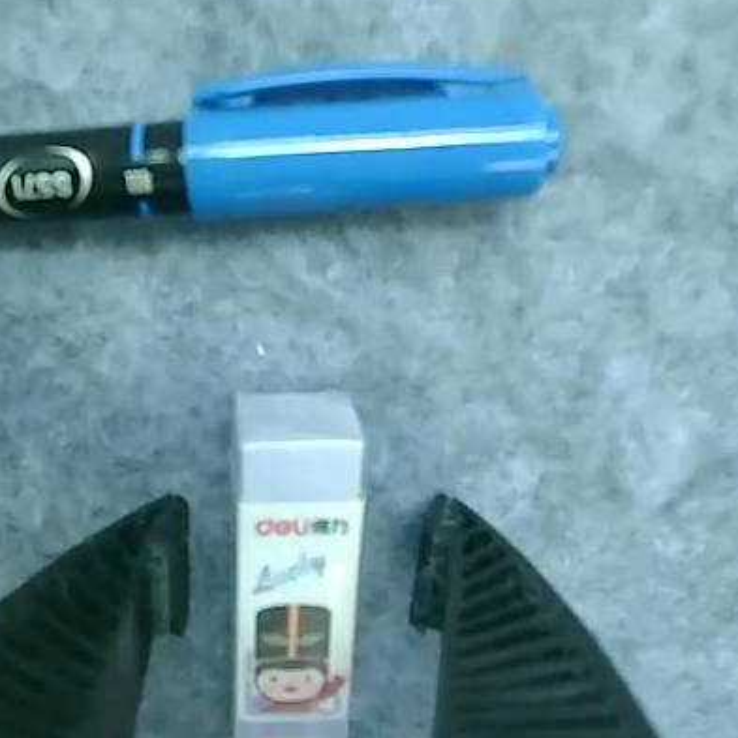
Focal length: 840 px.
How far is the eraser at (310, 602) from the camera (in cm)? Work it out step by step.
Physical size ≈ 1.5 cm
Edge pixels: (236, 602), (356, 603)
Size in pixels = √((356 - 236)² + (603 - 602)²) = 120 px
Depth = focal length × physical size / size in pixels = 840 × 1.5 / 120 = 10.5 cm
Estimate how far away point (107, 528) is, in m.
0.115
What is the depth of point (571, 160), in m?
0.102
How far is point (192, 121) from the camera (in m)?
0.094
